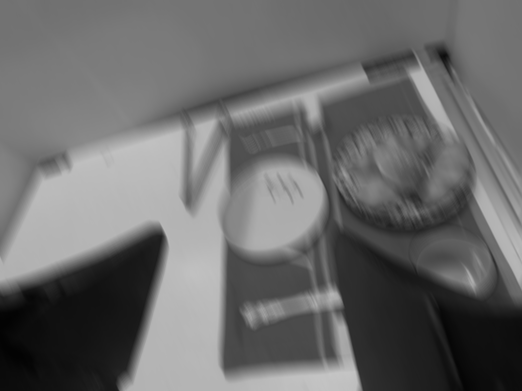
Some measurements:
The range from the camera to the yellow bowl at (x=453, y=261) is 437 millimetres.
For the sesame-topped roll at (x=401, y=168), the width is 53 millimetres.
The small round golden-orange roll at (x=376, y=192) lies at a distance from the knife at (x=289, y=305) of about 224 millimetres.
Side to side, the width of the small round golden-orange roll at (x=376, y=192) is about 61 millimetres.
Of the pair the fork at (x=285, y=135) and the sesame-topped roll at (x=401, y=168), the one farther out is the fork.
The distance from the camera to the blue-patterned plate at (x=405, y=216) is 501 millimetres.
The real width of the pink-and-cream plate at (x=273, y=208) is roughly 209 millimetres.
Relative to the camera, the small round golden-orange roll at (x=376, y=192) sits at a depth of 502 millimetres.
